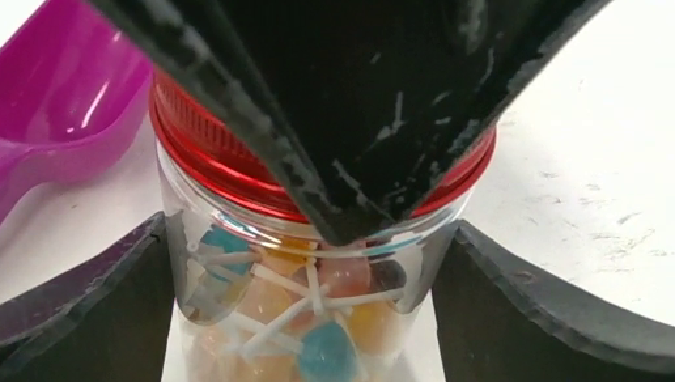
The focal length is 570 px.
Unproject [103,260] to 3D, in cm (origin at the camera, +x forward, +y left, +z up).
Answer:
(10.5, 4.4, -1.3)

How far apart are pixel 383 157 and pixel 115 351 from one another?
0.195ft

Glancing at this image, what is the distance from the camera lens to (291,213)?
0.086 m

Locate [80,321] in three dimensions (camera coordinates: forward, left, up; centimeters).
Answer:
(7.9, 3.7, -1.8)

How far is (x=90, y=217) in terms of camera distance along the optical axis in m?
0.211

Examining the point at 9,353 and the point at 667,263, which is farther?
the point at 667,263

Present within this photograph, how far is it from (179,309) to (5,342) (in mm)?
65

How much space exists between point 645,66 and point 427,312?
253mm

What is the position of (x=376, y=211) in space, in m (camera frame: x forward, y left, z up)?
(0.072, -0.005, -0.002)

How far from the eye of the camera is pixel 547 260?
0.238m

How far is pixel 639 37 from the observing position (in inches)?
15.21

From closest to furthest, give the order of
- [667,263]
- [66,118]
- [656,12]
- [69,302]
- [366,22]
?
1. [366,22]
2. [69,302]
3. [66,118]
4. [667,263]
5. [656,12]

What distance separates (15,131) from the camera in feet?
0.662

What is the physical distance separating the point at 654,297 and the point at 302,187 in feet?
0.728

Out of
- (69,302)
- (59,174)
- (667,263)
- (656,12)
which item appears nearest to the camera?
(69,302)

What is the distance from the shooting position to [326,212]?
0.221 ft

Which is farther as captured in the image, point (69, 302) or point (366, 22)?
point (69, 302)

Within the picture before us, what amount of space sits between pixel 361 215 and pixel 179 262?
5.5cm

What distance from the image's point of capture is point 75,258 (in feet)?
0.651

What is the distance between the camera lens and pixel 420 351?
0.657 feet

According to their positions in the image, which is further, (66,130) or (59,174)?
(66,130)

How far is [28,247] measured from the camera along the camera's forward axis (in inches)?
7.80

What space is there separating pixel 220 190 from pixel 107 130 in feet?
0.426
